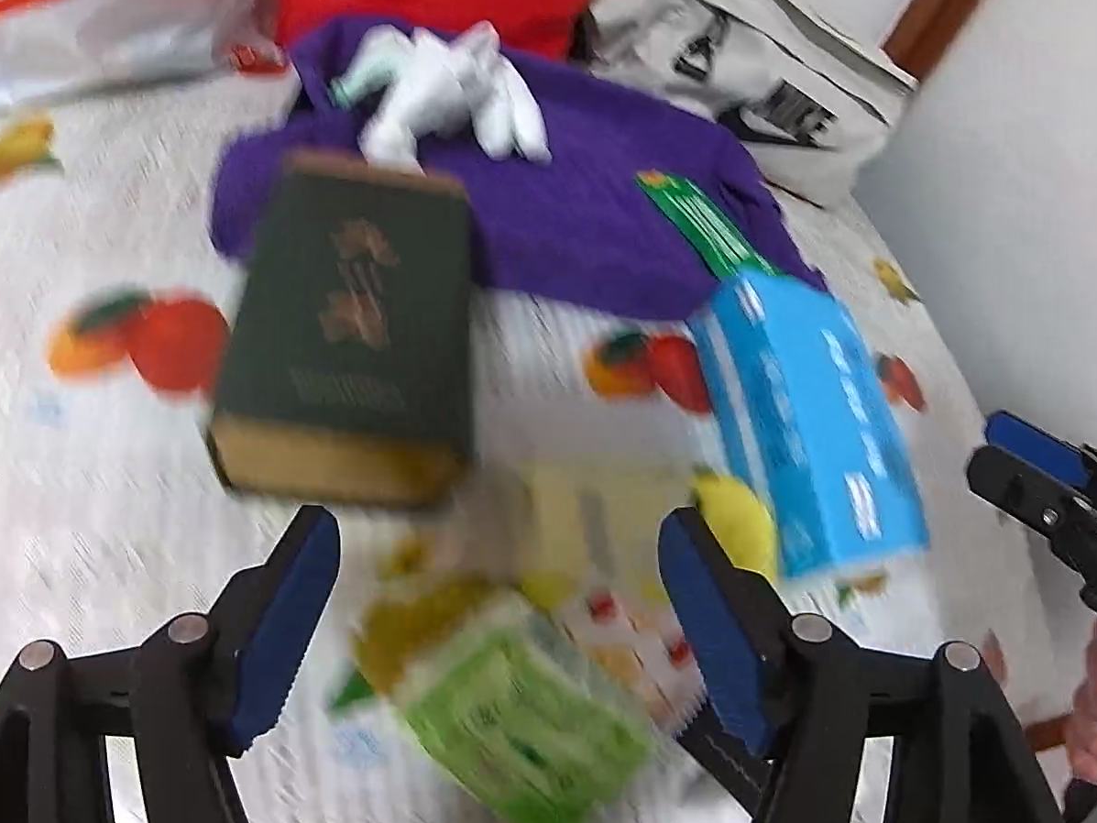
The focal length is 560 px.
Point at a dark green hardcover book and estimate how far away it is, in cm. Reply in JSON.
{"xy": [343, 397], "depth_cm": 15.3}
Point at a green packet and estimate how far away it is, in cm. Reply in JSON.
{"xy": [521, 716], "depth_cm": 14.2}
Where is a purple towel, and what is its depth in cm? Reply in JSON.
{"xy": [602, 219], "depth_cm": 33.2}
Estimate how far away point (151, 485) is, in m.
0.175
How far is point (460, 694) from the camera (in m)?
0.145
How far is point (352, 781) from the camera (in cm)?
14.3
